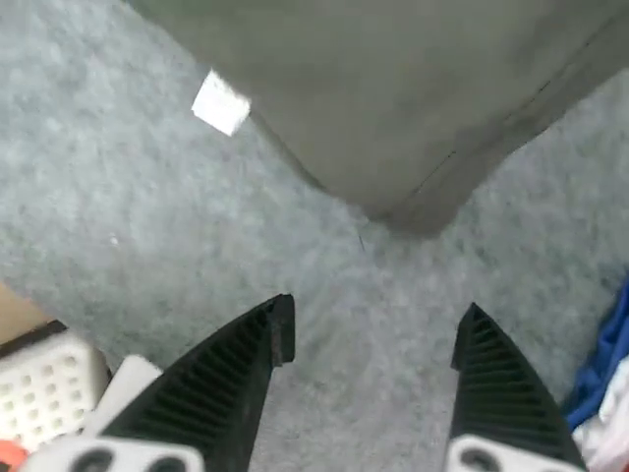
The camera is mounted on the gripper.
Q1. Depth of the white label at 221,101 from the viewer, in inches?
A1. The white label at 221,101 sits about 5.8 inches away.

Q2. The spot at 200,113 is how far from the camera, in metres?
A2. That's 0.148 metres.

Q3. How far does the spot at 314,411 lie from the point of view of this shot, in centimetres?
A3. It's roughly 19.6 centimetres from the lens.

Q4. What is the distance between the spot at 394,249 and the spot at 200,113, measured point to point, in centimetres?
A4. About 8.4 centimetres apart.

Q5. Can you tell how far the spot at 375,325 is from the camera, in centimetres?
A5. The depth is 18.1 centimetres.

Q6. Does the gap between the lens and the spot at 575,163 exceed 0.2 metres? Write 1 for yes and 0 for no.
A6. 0

